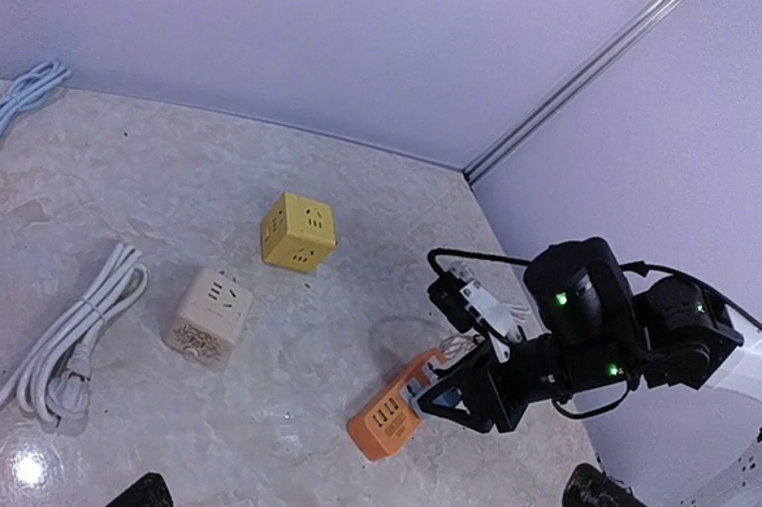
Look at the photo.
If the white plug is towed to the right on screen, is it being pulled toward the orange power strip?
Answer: Yes
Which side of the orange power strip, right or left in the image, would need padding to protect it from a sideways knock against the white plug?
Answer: Left
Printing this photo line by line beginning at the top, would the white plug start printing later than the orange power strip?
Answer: No
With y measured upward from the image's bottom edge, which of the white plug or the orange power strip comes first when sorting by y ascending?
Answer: The orange power strip
